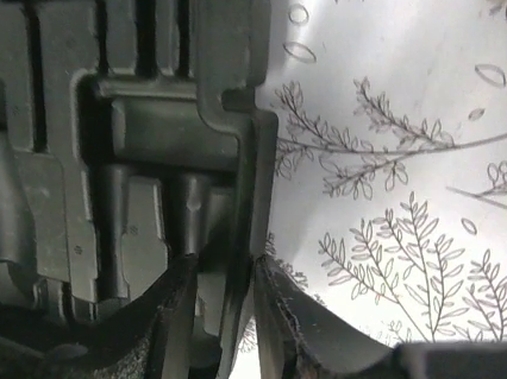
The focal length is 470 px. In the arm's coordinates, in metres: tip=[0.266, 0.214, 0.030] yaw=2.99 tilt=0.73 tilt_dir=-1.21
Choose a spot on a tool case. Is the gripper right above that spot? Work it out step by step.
Tool case: pixel (57, 132)
Going straight down, the gripper lands at: (224, 264)
Error right in the image ≈ -0.065 m
Error up in the image ≈ 0.040 m
Image right, in the arm's axes = (cos(yaw), sin(yaw)) = (cos(2.99), sin(2.99)) = (-0.989, 0.151)
Image up, in the arm's axes = (-sin(yaw), cos(yaw)) = (-0.151, -0.989)
Move = error right · image right + error up · image up = -0.065 · (-0.989, 0.151) + 0.040 · (-0.151, -0.989) = (0.058, -0.049) m
Goal = tip + move = (0.266, 0.214) + (0.058, -0.049) = (0.324, 0.165) m
Length of the move = √(0.058² + (-0.049)²) = 0.076 m
Lined up (within 0.02 m)? 0.076 ≥ 0.02, so no
